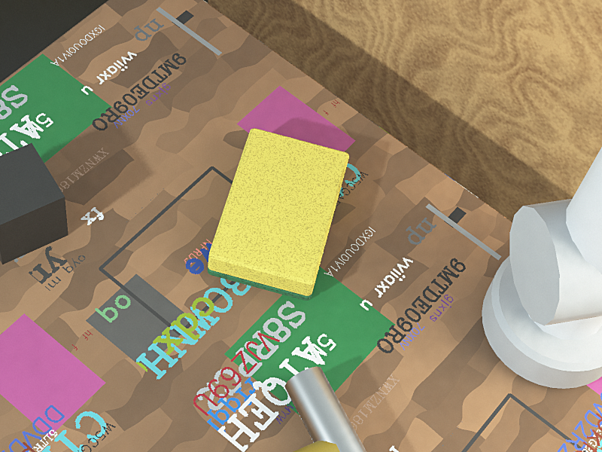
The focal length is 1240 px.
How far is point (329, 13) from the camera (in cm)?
103.0
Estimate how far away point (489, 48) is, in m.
0.929
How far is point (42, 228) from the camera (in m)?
0.828
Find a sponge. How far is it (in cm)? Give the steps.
Location: (278, 214)
Edges: (227, 199), (330, 227)
Apparent span = √((330 − 227)² + (227 − 199)²) = 107 px
True span ≈ 7.3 cm
Distance from the camera = focal length × true span / apparent span = 1240 × 7.3 / 107 = 84.6 cm
